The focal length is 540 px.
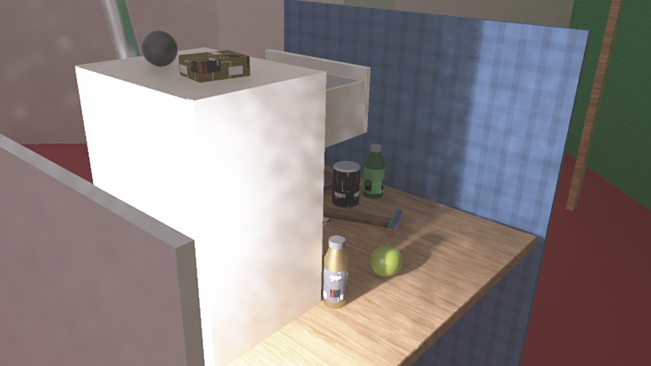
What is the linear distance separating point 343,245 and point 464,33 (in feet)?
2.157

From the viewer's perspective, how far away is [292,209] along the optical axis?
915mm

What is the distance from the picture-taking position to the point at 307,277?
100.5 centimetres

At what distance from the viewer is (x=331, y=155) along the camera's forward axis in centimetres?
174.3

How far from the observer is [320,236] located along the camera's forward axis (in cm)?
99.9

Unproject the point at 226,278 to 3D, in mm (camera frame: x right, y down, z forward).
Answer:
(-153, 147, 837)

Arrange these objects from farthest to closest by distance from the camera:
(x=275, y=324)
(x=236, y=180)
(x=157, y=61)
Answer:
(x=275, y=324) > (x=157, y=61) > (x=236, y=180)

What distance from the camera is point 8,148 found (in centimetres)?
66.7

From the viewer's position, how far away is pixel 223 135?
0.754 m

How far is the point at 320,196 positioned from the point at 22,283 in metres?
0.481

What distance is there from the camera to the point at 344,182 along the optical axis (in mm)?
1415

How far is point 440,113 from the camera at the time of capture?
4.727 feet

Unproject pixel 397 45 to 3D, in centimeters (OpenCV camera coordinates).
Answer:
(19.4, -36.9, 146.7)

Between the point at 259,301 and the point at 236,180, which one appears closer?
the point at 236,180

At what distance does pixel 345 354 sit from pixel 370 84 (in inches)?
33.98

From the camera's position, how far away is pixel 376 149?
1.464 meters

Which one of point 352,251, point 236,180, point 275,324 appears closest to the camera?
point 236,180

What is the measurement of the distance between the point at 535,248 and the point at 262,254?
2.616 ft

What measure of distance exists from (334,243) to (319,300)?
0.448 ft

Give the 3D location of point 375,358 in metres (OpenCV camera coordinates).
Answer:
(0.085, 0.296, 0.919)

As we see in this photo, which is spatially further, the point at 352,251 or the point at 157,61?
the point at 352,251

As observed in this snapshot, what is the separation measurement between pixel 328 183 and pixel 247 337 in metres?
0.719
